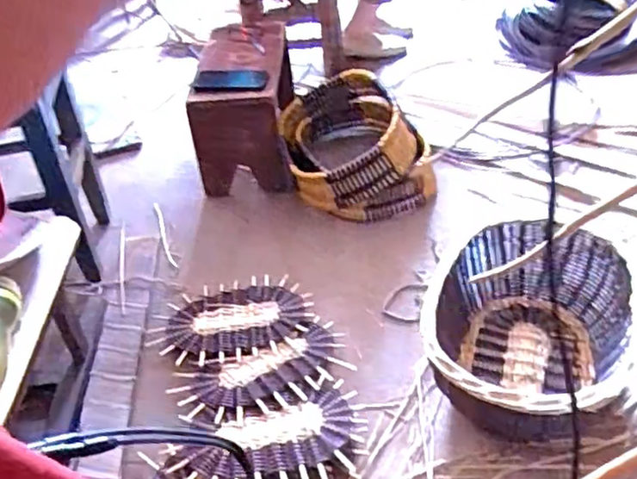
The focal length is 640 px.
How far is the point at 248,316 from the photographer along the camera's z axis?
1206 mm

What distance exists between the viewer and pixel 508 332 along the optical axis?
1137 mm

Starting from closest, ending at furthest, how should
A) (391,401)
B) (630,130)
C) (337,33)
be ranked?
(391,401), (630,130), (337,33)

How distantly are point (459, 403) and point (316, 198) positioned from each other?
0.57 meters

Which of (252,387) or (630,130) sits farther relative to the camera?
(630,130)

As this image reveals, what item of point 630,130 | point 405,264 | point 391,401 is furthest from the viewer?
point 630,130

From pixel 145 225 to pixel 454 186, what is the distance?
0.76 metres

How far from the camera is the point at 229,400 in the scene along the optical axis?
1.05 metres

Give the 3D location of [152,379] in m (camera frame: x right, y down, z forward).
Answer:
(-0.291, 0.246, 1.118)

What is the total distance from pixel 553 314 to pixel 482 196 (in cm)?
41.5

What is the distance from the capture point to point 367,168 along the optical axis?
4.389 ft

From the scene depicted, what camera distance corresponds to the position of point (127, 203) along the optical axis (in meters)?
1.56

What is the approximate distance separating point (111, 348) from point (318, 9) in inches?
48.31

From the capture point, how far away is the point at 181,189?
5.206 feet

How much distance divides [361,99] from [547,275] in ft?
2.29

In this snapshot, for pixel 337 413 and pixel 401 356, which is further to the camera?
pixel 401 356

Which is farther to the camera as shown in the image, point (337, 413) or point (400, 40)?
point (400, 40)

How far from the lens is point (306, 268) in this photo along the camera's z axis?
4.404ft

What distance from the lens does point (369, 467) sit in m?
0.97

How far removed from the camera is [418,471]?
3.168 feet

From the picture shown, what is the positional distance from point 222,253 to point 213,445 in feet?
1.74

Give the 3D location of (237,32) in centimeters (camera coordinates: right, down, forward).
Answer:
(-21.0, -53.4, 164.1)

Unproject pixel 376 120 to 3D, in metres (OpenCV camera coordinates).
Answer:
(0.151, -0.310, 1.654)
